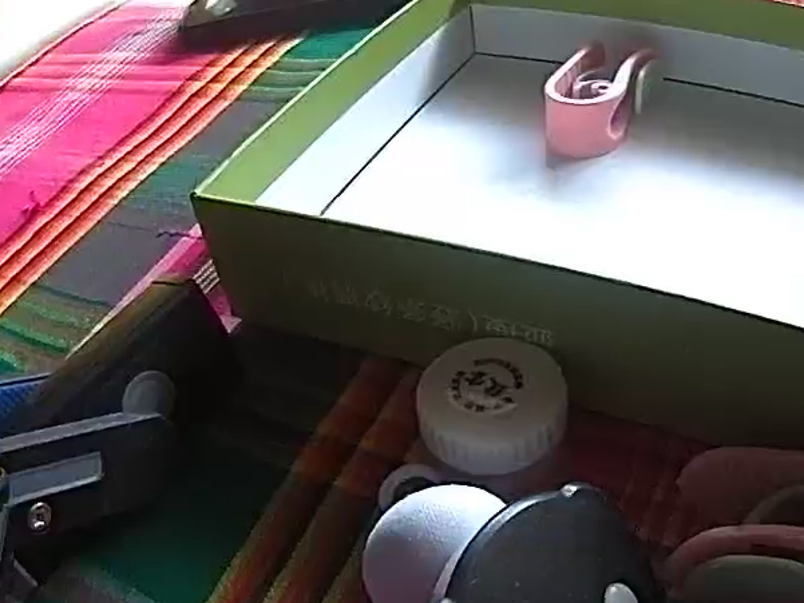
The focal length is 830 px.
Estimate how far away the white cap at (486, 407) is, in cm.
14.0
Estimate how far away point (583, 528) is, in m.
0.112
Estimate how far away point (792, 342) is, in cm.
12.2
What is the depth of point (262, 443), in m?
0.164
